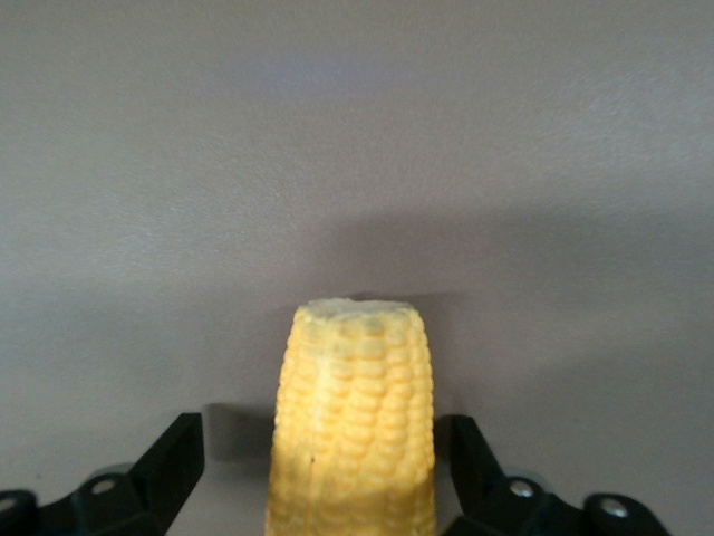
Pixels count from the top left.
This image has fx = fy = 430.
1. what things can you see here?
a piece of yellow corn on the cob and two black gripper fingers in front of a plain grey surface.
2. the depth at the point at x=172, y=185?
Approximately 14.2 cm
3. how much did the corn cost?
i can't tell what the corn cost from a photo.
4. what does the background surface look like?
it's a plain, smooth grey surface with some soft shadows on it.
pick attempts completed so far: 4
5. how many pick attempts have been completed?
4 pick attempts
